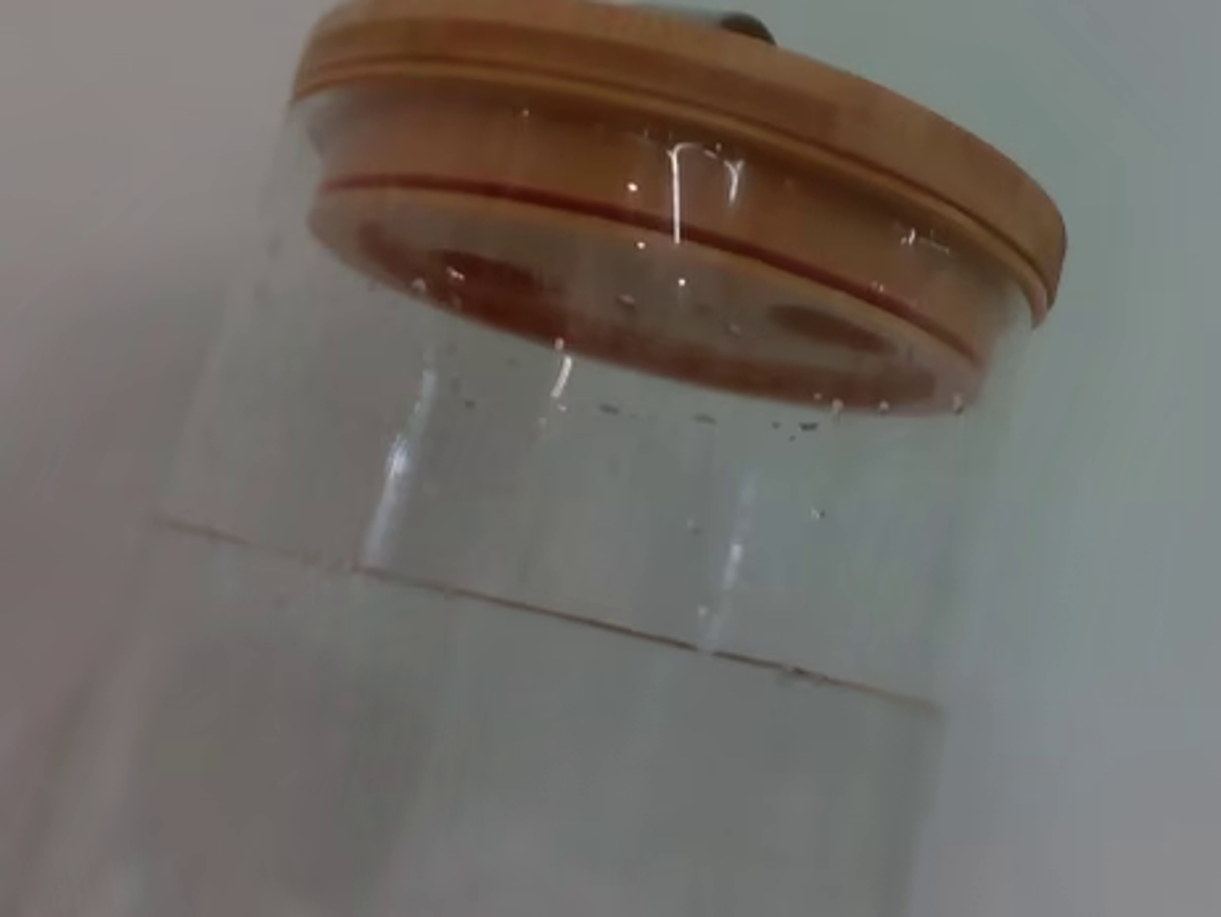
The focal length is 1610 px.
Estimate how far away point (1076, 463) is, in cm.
41.5
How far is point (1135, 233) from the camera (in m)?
0.425
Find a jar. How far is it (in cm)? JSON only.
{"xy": [561, 535], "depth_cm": 35.0}
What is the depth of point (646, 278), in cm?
27.6
